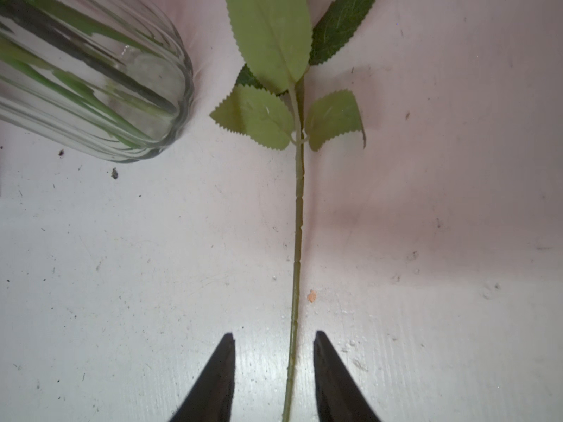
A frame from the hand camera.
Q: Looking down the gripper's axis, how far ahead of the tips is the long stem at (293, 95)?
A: 71 mm
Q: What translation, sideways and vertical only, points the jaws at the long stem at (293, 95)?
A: Right by 8 mm and up by 83 mm
